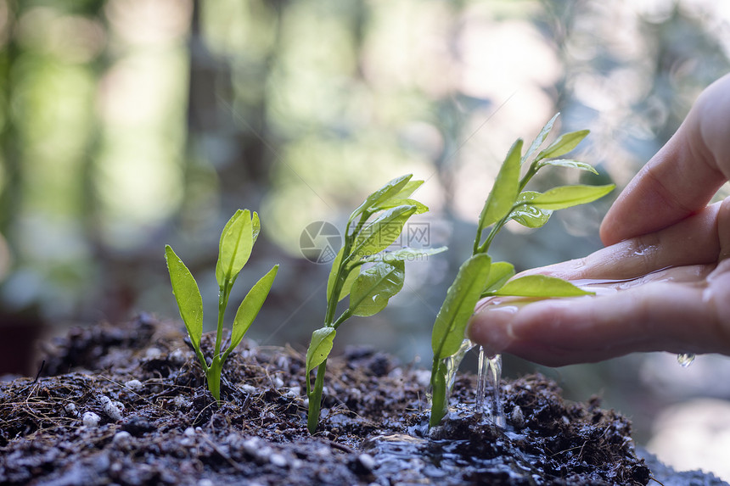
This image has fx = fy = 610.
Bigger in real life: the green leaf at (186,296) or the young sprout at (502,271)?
bigger is the young sprout
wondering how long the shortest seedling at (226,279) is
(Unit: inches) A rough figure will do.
Maybe 2 in.
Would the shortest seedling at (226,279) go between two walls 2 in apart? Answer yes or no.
Yes.
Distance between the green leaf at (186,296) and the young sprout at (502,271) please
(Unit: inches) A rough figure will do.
About 4 in, straight-line.
